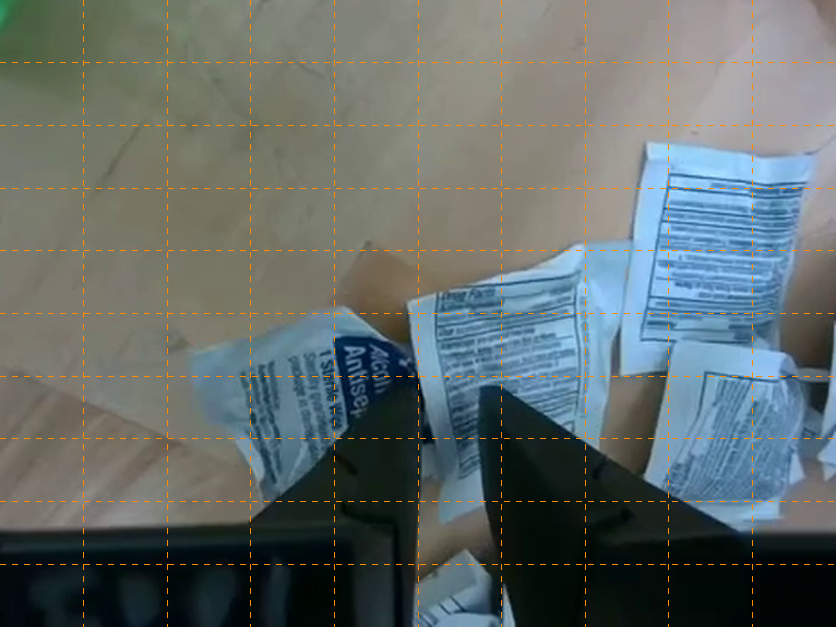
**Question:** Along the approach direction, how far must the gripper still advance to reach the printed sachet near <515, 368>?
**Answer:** 1.1 centimeters

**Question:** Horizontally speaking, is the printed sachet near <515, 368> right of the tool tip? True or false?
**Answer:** true

